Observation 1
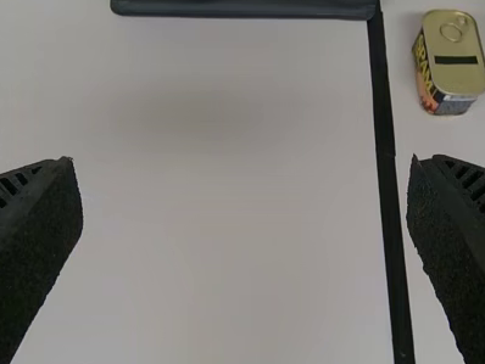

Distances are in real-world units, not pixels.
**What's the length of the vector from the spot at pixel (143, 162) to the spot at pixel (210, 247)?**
Roughly 10.8 cm.

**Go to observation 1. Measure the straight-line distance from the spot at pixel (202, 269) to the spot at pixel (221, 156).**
Roughly 10.9 cm.

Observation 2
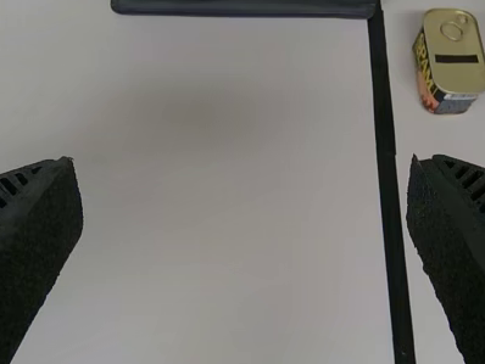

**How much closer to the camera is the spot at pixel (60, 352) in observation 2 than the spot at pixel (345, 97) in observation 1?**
6.5 cm.

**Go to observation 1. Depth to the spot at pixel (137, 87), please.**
Roughly 50.3 cm.

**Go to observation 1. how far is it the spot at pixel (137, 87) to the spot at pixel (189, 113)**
Roughly 6.5 cm.

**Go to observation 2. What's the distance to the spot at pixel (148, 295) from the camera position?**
Roughly 43.1 cm.

